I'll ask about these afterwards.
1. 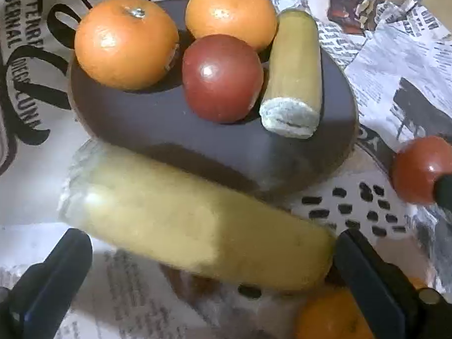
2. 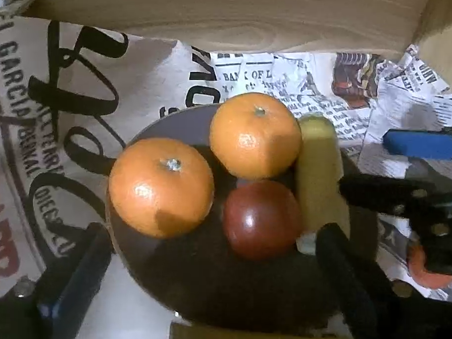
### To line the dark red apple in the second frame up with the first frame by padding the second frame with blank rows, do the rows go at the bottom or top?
Bottom

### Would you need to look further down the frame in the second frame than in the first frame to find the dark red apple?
Yes

